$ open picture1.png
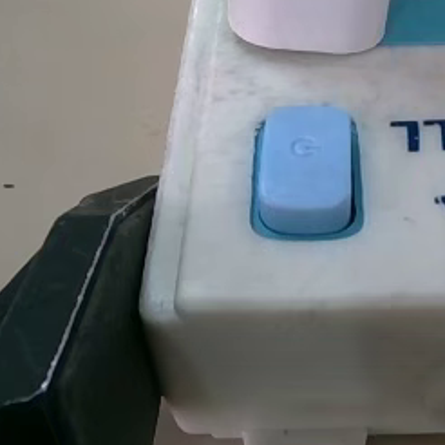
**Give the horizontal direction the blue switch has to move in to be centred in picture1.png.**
Left.

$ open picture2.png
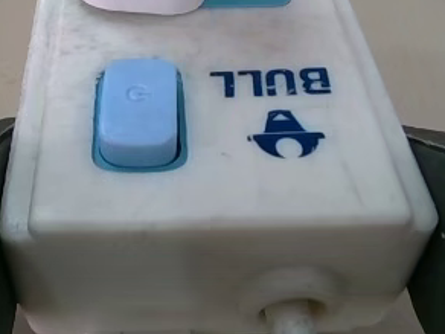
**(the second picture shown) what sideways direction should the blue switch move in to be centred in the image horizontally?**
Right.

